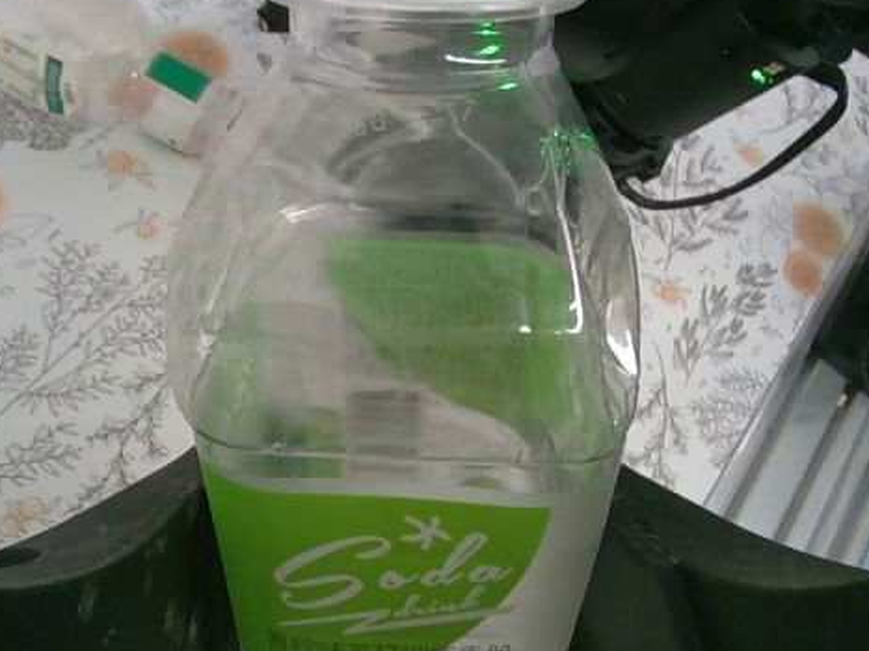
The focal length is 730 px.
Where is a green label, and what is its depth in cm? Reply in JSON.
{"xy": [350, 588], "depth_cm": 8.7}
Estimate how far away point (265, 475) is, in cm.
8.1
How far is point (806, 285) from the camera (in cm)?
45.8
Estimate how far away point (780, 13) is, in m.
0.172
